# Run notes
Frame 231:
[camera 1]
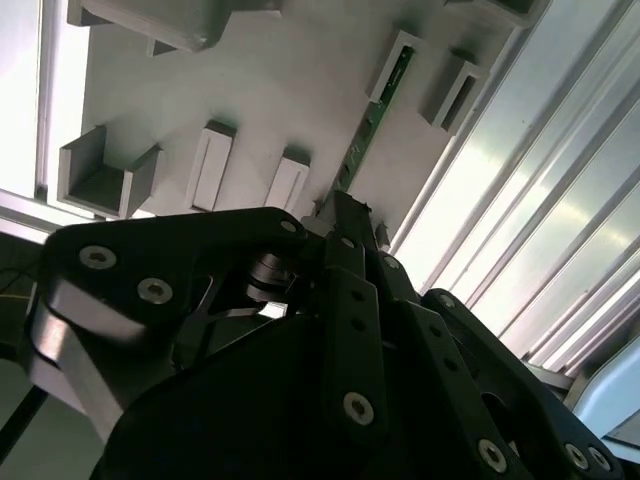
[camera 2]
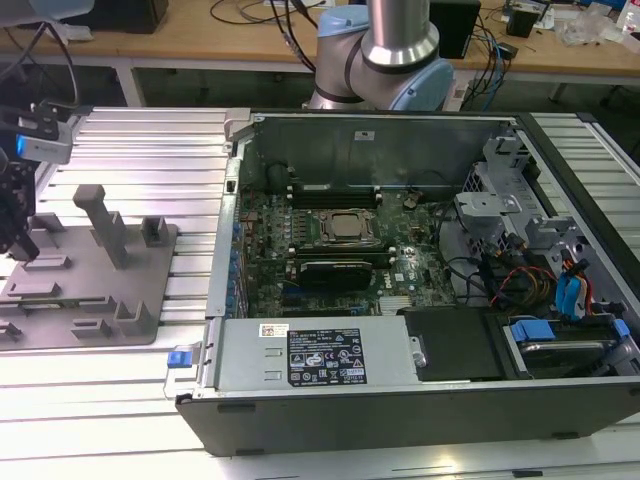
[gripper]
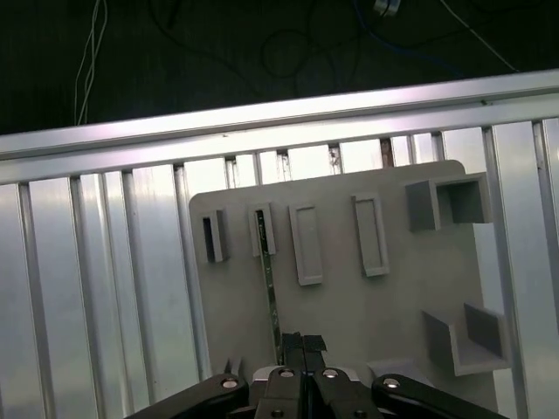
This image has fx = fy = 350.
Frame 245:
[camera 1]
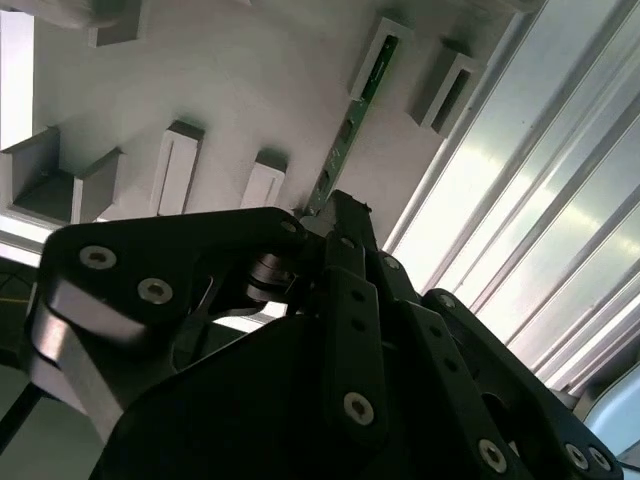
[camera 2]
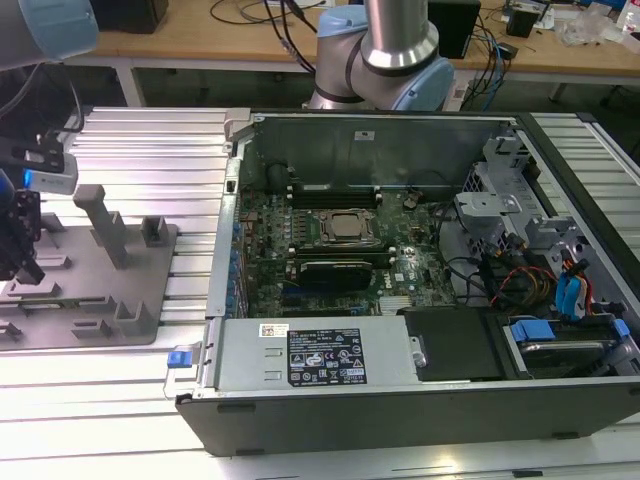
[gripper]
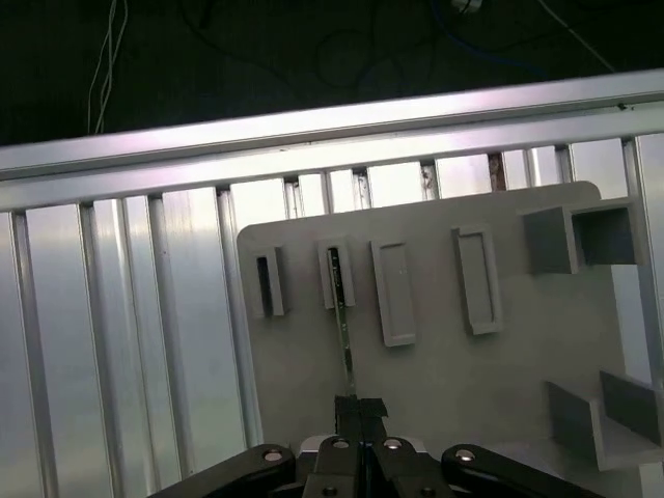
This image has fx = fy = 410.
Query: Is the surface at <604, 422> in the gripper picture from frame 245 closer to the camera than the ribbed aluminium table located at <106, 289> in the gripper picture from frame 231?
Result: Yes
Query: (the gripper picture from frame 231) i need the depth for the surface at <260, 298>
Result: Roughly 0.256 metres
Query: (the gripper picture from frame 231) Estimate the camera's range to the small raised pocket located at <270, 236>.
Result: Roughly 0.233 metres
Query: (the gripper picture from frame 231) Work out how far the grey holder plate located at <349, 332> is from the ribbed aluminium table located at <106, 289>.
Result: Roughly 0.187 metres
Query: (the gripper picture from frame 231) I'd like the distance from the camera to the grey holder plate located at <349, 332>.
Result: Roughly 0.255 metres
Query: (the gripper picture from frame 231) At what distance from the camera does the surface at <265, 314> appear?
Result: Roughly 0.256 metres
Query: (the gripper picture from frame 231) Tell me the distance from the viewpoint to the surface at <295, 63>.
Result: Roughly 1.101 metres
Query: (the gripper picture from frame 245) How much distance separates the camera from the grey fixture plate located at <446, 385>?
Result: Roughly 0.229 metres
